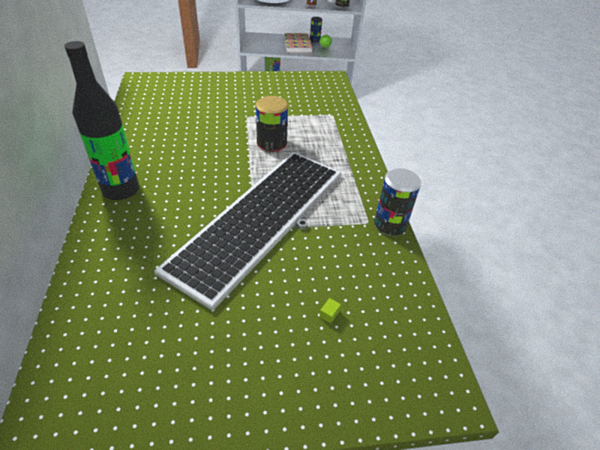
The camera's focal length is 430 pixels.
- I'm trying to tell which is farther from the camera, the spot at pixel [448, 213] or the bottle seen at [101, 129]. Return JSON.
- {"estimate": "spot at pixel [448, 213]"}
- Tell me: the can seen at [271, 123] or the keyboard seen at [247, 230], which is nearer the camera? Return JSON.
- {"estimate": "keyboard"}
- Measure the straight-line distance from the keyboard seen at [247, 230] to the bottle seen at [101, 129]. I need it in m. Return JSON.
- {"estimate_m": 0.314}
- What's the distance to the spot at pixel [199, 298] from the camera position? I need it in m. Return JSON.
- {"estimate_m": 0.700}
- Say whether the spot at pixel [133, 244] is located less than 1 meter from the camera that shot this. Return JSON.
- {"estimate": true}
